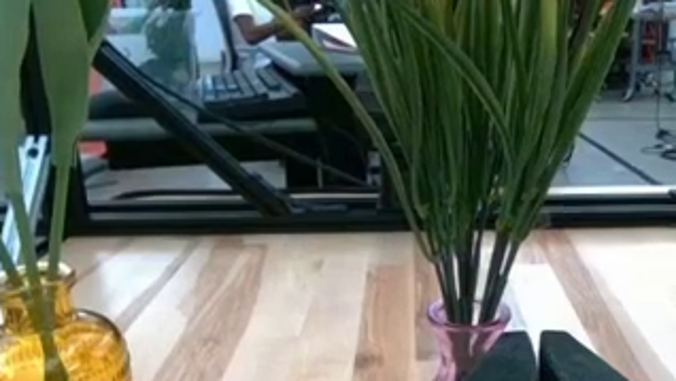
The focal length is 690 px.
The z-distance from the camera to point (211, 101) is 1.094 m.
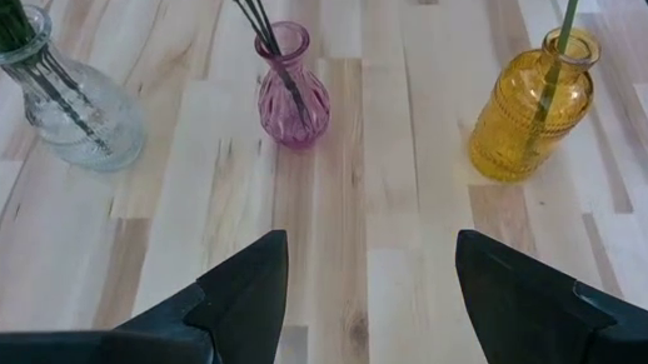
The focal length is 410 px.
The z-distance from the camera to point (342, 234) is 0.331 m.
